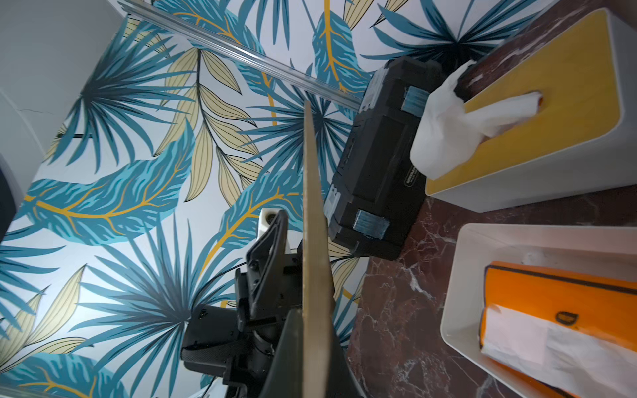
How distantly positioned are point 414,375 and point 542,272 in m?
0.302

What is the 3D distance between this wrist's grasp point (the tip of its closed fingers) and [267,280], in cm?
11.0

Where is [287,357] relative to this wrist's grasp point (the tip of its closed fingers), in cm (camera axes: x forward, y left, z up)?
(-2.7, 0.8, 0.5)

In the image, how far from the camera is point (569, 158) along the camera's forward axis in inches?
8.05

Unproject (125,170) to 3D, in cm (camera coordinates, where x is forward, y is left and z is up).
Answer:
(62.8, 52.6, 6.5)

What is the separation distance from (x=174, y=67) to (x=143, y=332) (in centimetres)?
71.8

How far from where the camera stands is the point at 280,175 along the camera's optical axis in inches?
28.34

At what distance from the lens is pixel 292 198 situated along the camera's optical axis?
719mm

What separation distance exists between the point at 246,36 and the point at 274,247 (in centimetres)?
71.0

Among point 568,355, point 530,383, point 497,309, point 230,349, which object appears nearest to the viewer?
point 568,355

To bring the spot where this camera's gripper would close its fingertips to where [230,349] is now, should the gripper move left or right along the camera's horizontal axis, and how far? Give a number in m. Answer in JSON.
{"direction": "left", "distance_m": 0.092}

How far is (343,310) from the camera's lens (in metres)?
0.711

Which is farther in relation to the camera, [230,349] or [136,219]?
[136,219]

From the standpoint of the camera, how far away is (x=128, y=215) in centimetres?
62.0

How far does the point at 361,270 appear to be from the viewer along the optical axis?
73.6cm

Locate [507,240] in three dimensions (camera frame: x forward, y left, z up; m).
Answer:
(0.265, -0.230, -0.050)

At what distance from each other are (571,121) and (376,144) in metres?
0.294

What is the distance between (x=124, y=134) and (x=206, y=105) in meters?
0.234

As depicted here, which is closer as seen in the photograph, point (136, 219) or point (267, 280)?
point (267, 280)

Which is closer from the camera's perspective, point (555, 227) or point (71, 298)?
point (555, 227)

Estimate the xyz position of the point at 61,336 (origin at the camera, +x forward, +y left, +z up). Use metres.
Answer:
(0.570, 0.642, -0.335)

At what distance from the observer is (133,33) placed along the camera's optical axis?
0.673 meters

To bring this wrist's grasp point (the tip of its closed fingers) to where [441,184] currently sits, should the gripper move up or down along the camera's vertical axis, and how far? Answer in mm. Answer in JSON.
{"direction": "up", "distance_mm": 67}

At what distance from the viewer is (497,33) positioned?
450 millimetres

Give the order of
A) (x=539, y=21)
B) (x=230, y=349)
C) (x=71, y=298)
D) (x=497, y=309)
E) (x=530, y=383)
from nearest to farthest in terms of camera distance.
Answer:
(x=530, y=383)
(x=497, y=309)
(x=230, y=349)
(x=539, y=21)
(x=71, y=298)

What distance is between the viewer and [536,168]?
0.751 ft

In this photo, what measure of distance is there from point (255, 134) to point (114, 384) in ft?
2.422
